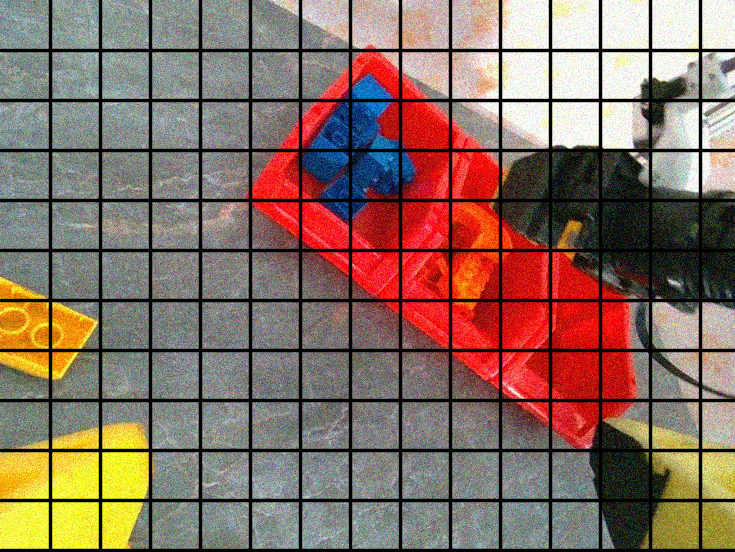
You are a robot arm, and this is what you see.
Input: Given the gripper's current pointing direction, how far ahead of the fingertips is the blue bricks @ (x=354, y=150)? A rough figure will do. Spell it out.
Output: Three hundred eight millimetres.
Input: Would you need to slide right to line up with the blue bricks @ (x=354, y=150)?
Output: No.
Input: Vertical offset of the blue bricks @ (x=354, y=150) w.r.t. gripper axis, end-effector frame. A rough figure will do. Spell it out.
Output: Five millimetres up.
